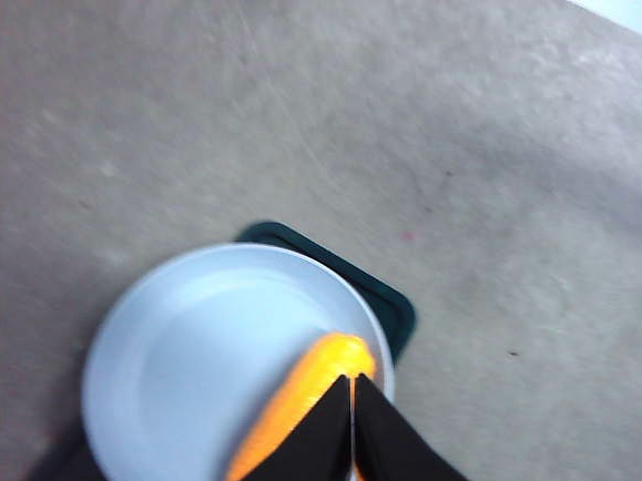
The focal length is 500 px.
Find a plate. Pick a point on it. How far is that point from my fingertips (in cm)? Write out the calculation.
Where the fingertips would meet: pixel (357, 387), depth ≈ 12.3 cm
Plate: pixel (191, 354), depth ≈ 37.1 cm
Ahead = object depth - fingertip depth = 37.1 - 12.3 = 24.8 cm
Right of the fingertips ≈ -12.0 cm
Down from the fingertips ≈ 3.5 cm
Distance = √(ahead² + right² + down²) = √(24.8² + (-12.0)² + 3.5²) = 27.8 cm
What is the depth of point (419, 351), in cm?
40.2
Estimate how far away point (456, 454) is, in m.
0.366
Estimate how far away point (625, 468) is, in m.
0.377
